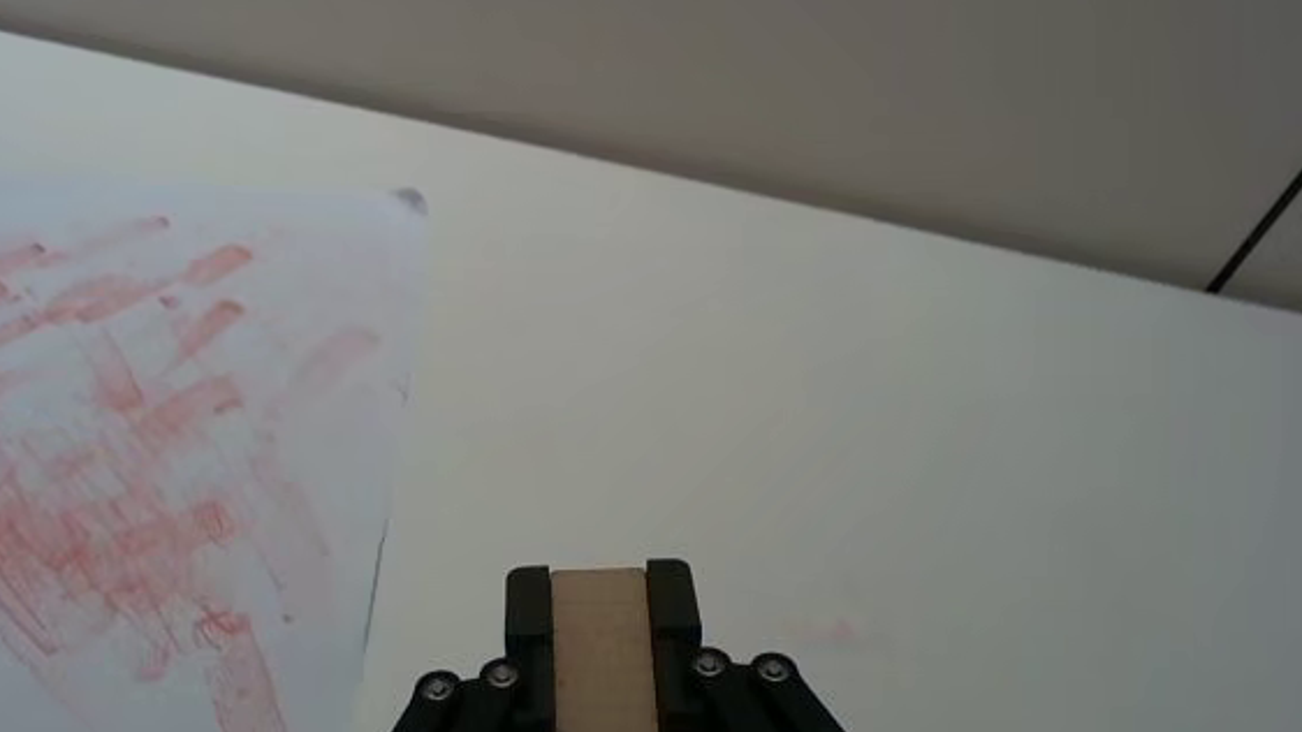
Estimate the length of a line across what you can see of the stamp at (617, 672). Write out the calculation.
Real size ~ 1.6 cm
Endpoints: (555, 675), (653, 671)
Apparent size = sqrt((653 - 555)**2 + (675 - 671)**2) = 98 px
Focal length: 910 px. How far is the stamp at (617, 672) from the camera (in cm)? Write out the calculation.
Depth = focal length * real size / apparent size = 910 * 1.6 / 98 = 14.9 cm
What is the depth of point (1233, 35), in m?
0.301
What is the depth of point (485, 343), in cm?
28.0
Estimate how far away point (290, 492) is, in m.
0.238
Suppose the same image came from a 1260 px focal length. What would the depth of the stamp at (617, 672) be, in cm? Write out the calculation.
Depth = focal length * real size / apparent size = 1260 * 1.6 / 98 = 20.6 cm
